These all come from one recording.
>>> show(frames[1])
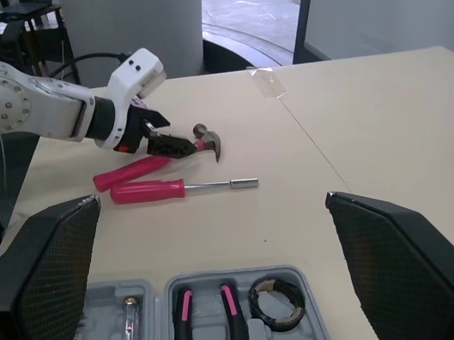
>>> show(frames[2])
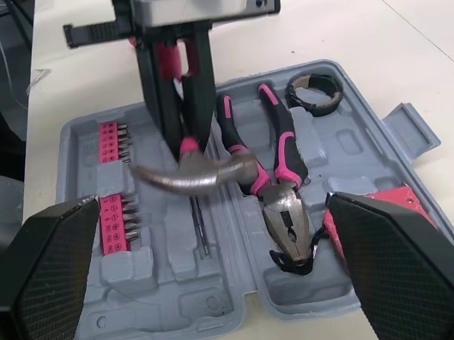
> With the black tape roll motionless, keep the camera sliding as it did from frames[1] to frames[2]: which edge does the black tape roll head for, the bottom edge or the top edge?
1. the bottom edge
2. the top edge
2.
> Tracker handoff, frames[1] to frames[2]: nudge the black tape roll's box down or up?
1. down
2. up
2.
